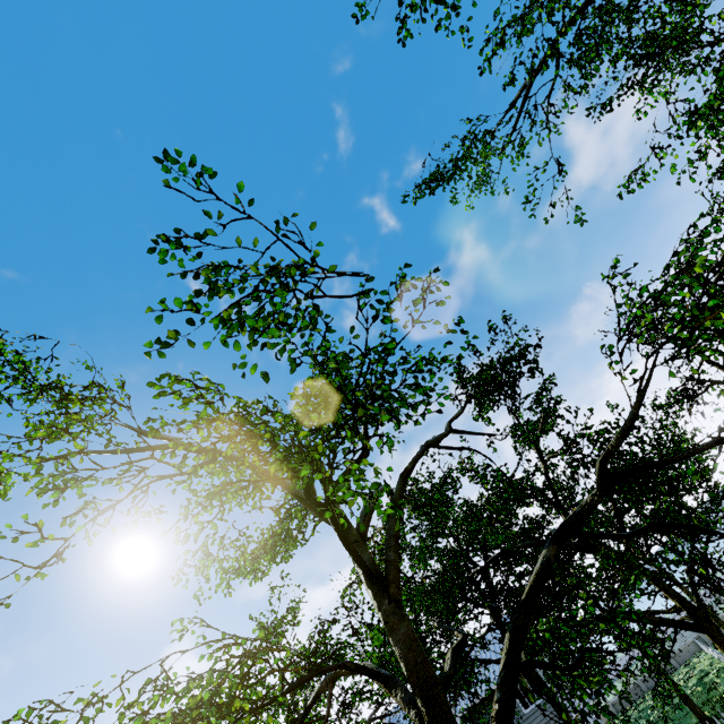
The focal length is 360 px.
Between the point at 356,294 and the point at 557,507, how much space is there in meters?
11.1

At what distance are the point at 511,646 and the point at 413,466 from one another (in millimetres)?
3722

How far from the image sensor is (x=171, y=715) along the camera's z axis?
16.3 feet

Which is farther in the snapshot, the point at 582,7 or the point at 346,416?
the point at 582,7

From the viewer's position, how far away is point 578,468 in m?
10.9

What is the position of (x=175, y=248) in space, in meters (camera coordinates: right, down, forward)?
(-2.19, -1.34, 4.27)

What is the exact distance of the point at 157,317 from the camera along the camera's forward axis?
3.29 meters

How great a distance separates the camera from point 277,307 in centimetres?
349

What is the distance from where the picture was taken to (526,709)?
2597cm

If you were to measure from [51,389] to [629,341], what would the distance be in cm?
1019

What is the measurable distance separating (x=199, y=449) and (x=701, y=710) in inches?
1130

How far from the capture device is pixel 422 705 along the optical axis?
14.4ft

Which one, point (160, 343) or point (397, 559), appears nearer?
point (160, 343)

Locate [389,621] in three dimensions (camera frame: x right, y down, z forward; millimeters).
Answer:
(390, 3653, 5094)

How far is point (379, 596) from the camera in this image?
545 centimetres

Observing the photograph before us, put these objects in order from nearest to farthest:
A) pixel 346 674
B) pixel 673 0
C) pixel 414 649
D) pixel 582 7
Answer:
pixel 414 649 → pixel 346 674 → pixel 582 7 → pixel 673 0

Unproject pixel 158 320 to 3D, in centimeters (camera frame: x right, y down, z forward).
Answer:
(-185, -38, 330)

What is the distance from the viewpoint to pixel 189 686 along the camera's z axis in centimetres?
498

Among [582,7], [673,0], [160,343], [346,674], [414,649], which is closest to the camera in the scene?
[160,343]

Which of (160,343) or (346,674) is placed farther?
(346,674)

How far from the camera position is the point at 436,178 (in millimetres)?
25406

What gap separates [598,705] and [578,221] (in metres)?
20.5

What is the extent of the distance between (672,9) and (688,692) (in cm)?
4169
